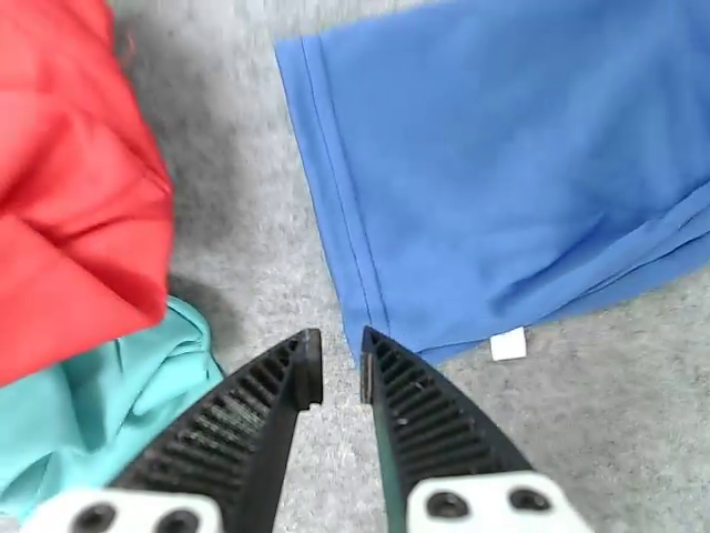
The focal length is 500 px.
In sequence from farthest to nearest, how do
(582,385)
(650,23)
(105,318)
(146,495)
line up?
(582,385), (650,23), (105,318), (146,495)

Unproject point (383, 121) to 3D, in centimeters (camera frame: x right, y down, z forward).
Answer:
(1.8, -6.1, 22.0)

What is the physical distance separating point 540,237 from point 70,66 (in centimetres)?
19.3

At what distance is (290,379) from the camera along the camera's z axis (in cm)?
11.2

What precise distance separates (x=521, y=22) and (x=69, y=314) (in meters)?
0.208

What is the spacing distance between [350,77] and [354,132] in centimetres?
2.3

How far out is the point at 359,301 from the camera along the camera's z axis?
0.229 metres

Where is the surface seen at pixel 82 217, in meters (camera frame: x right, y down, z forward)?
(-0.082, -0.014, 0.161)

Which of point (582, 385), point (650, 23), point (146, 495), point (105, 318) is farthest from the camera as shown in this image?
point (582, 385)

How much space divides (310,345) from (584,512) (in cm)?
20.8

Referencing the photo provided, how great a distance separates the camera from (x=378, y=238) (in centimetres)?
22.7

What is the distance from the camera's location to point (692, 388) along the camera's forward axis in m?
0.239

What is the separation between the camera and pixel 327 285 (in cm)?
23.2

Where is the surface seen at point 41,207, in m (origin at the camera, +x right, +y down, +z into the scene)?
(-0.092, -0.017, 0.155)

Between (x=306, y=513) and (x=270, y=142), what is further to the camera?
(x=306, y=513)

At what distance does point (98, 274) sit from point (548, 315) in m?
0.186

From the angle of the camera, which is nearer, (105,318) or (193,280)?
(105,318)

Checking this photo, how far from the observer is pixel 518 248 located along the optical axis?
0.746 feet

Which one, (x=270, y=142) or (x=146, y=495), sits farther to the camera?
(x=270, y=142)

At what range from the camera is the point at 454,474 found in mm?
82

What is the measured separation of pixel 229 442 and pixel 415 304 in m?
0.152

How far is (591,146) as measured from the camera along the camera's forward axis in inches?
8.70

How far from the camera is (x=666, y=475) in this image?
0.246m
